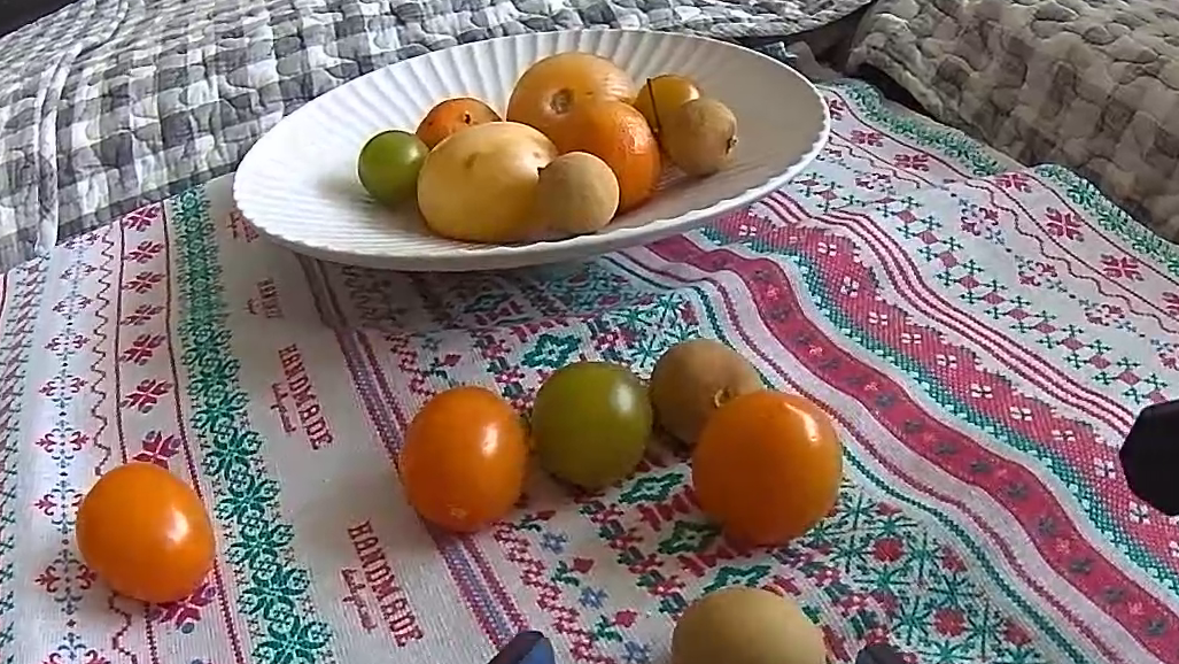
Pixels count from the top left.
Input: Confirm or deny: the green tomato seen at column 591, row 416 is wider than 7cm.
Output: no
Input: Say which is more distant from the camera: the green tomato seen at column 591, row 416 or the patterned cloth seen at column 980, row 323.
Output: patterned cloth
Input: So how far away from us is the orange tomato seen at column 145, row 531 in this picture in cm? Digits only.
Output: 16.5
